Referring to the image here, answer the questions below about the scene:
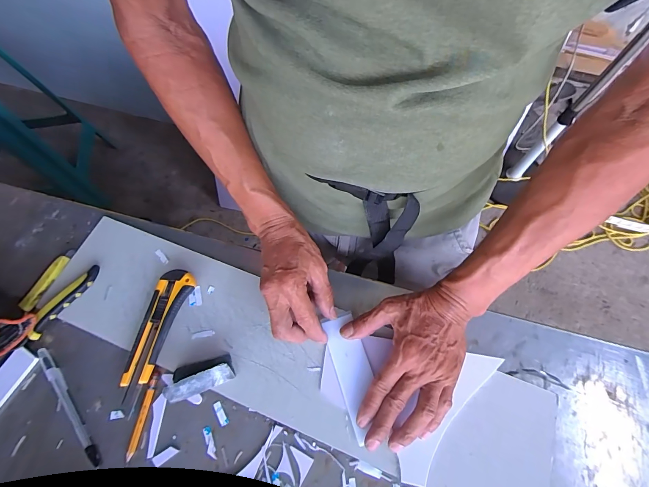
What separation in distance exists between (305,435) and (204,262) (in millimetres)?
238

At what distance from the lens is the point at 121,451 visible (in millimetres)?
349

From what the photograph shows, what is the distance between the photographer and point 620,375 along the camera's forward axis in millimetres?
378

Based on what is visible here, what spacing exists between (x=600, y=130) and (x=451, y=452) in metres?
0.330

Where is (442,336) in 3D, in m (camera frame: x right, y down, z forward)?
(0.125, 0.098, 0.352)

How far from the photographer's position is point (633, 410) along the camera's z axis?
36.2 cm

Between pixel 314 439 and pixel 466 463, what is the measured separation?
0.521ft

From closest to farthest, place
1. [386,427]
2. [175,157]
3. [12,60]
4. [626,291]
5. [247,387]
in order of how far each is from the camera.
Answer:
[386,427] → [247,387] → [12,60] → [626,291] → [175,157]

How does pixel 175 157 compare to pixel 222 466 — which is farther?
pixel 175 157

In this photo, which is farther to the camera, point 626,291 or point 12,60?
point 626,291

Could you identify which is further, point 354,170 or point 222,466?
point 222,466

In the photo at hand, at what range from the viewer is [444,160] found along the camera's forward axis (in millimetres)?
274

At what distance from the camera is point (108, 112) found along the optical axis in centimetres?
142.2

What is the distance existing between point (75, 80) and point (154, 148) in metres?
0.360

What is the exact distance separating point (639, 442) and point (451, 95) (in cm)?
41.1

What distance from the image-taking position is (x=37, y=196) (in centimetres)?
48.3

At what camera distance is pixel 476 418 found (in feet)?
1.180

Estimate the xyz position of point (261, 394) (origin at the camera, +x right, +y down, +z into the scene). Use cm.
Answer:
(-7.0, 16.8, 37.3)

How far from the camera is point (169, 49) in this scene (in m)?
0.322

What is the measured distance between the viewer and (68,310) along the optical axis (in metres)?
0.406

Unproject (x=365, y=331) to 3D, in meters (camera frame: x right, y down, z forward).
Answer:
(0.046, 0.099, 0.373)

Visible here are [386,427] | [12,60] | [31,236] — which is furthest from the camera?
[12,60]

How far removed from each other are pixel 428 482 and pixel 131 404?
0.318m
